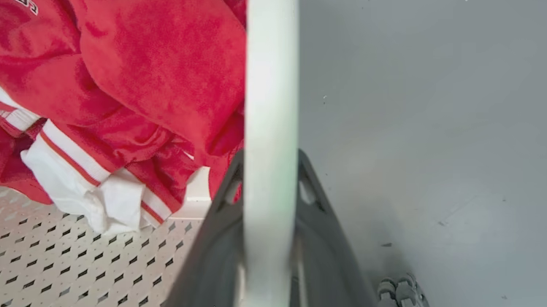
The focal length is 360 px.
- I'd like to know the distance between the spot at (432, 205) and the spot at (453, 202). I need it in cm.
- That's roughly 2.6 centimeters.
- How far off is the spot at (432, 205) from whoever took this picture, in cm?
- Looks like 48.0 centimeters.
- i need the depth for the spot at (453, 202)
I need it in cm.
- Estimated at 47.2 centimeters.
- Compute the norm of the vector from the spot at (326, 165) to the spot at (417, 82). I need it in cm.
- Just about 15.4 centimeters.
